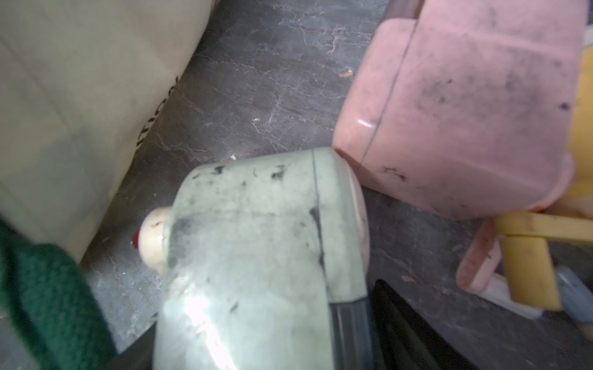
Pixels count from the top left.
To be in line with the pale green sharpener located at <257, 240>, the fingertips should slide 1.1 cm to the left.
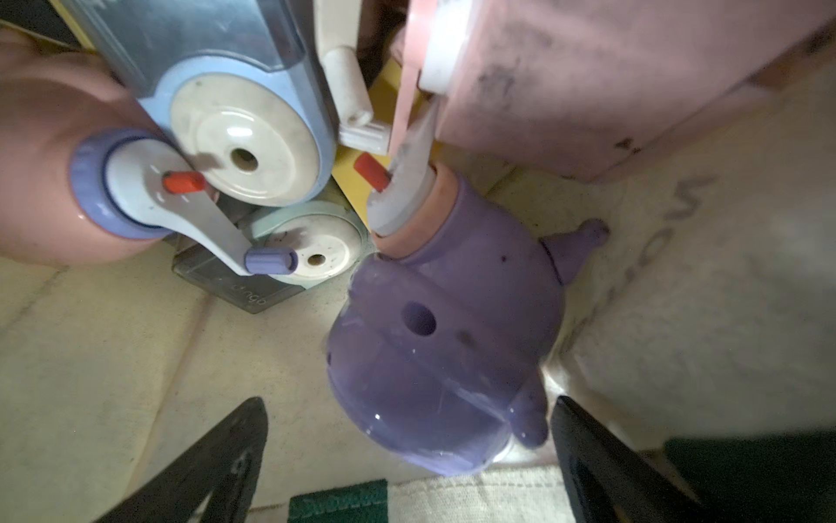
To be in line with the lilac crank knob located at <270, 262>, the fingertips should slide 6.4 cm to the left.
